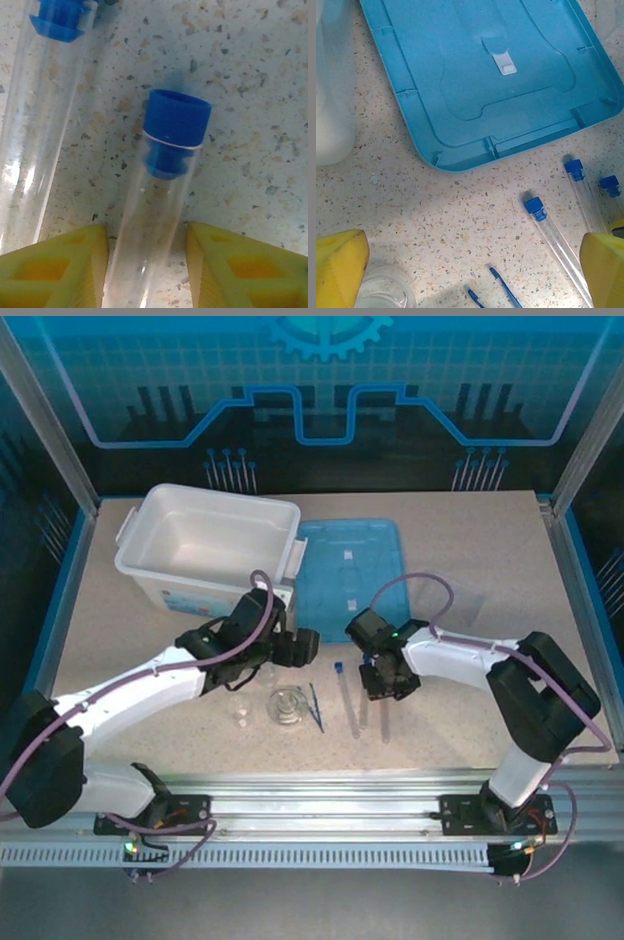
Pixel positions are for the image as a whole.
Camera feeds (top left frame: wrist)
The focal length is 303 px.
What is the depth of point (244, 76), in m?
0.08
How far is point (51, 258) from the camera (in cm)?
7.1
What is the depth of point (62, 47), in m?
0.08
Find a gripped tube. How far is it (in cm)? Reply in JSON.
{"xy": [160, 193], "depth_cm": 8.8}
